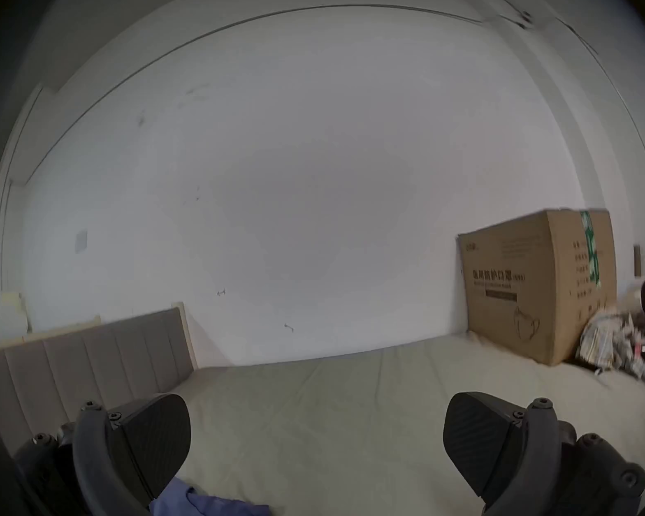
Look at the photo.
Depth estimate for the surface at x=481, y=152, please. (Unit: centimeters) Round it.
Close to 109 centimeters.
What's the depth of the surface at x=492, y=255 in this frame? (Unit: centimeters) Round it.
Depth: 79 centimeters.
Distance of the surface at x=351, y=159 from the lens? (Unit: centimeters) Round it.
Estimated at 113 centimeters.
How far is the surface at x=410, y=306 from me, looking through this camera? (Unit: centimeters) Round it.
I'd estimate 107 centimeters.
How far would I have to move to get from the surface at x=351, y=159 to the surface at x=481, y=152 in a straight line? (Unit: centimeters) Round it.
Estimated: 79 centimeters.
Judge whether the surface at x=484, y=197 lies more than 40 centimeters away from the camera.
yes
